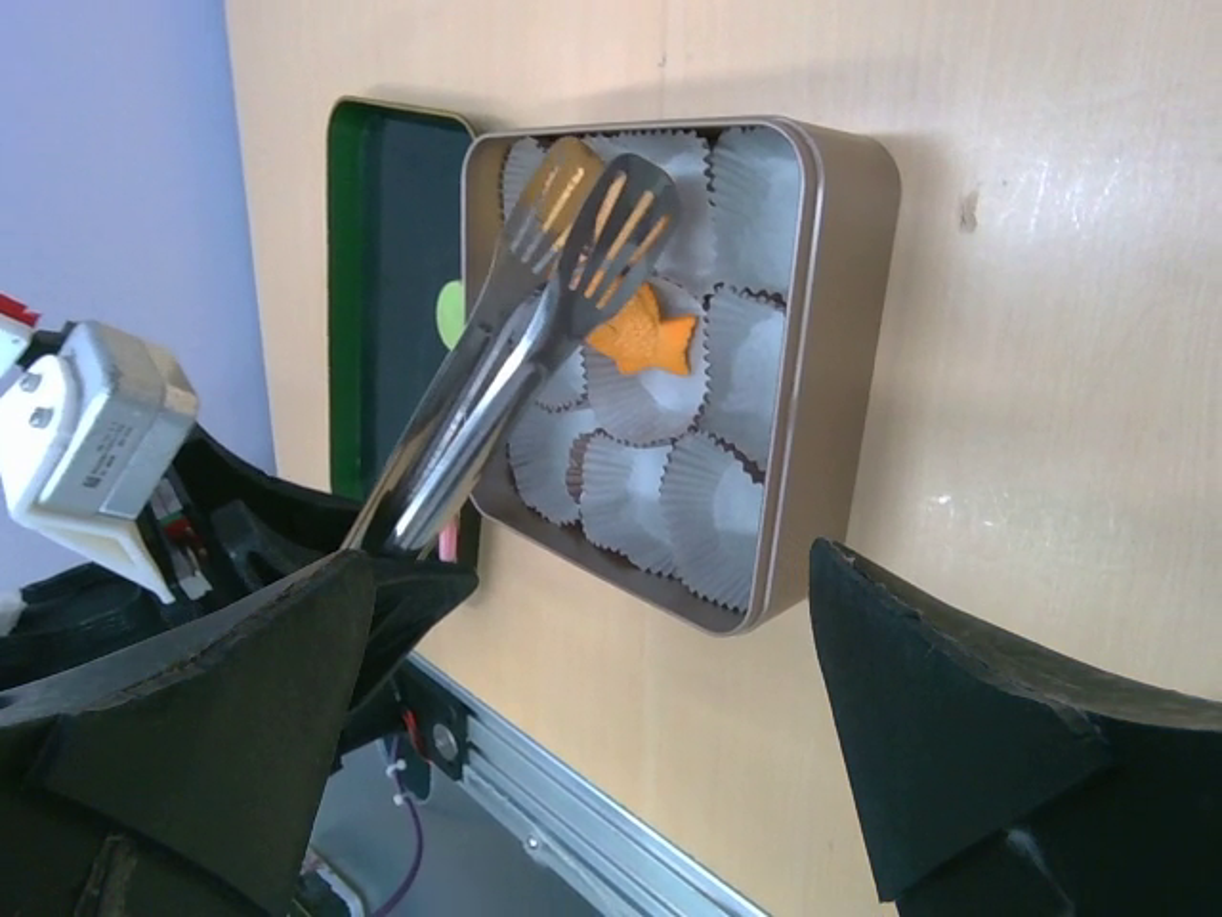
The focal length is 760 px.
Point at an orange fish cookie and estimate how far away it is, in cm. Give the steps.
Pixel: (638, 339)
Opposite edges: (622, 374), (669, 319)
Apparent size = √((669 − 622)² + (374 − 319)²) = 72 px
Actual size ≈ 3.1 cm
Depth = focal length × actual size / apparent size = 760 × 3.1 / 72 = 32.7 cm
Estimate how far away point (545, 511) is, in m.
0.387
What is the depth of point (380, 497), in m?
0.286
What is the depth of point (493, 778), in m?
0.549
